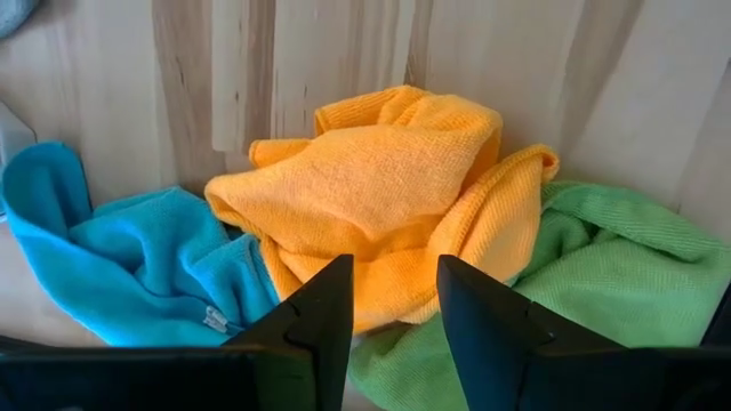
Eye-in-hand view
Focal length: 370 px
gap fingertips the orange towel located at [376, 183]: 94 mm.
